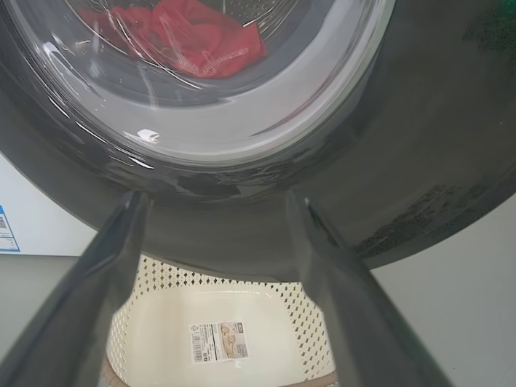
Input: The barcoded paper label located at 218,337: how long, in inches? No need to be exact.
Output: approx. 3 in
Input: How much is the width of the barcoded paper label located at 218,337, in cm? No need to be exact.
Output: approx. 5 cm
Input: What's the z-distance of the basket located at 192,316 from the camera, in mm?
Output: approx. 547 mm
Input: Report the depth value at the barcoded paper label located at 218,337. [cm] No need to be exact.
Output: approx. 52 cm
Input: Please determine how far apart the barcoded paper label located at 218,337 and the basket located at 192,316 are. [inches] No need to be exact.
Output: approx. 2 in
